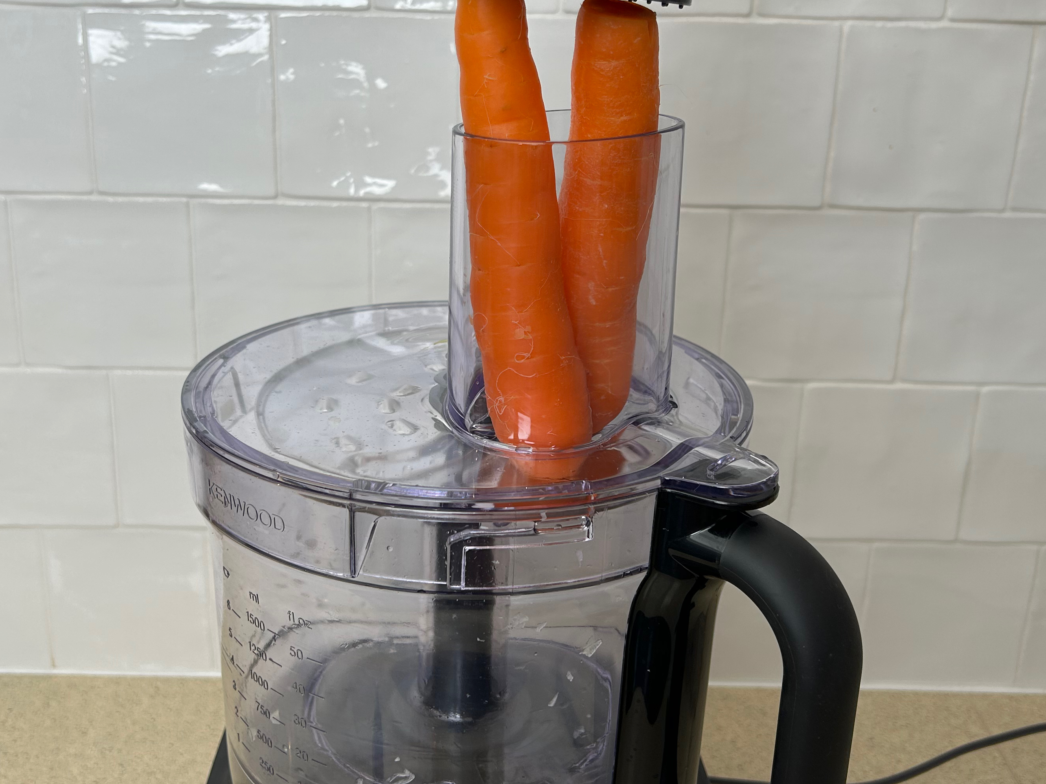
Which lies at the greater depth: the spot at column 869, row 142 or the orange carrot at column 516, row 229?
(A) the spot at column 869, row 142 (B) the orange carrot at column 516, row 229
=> (A) the spot at column 869, row 142
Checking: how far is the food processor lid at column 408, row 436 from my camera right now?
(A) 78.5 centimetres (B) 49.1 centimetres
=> (B) 49.1 centimetres
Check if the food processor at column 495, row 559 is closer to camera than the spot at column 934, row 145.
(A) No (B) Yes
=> (B) Yes
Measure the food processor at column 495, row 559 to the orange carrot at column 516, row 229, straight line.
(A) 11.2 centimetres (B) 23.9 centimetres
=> (A) 11.2 centimetres
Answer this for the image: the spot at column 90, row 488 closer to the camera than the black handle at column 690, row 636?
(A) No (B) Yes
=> (A) No
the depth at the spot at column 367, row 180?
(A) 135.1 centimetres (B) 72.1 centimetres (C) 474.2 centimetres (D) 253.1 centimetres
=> (B) 72.1 centimetres
